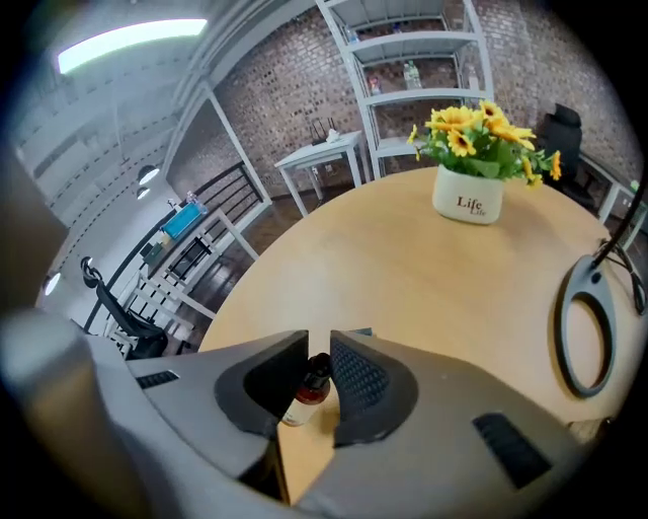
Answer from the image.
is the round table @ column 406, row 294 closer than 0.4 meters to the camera Yes.
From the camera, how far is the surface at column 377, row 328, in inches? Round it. Roughly 6 inches.
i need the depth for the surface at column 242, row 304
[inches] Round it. Roughly 10 inches.
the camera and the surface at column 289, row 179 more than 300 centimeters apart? No.
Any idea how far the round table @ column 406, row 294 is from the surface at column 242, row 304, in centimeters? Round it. Roughly 26 centimeters.
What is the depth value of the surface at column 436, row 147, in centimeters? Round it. Roughly 19 centimeters.
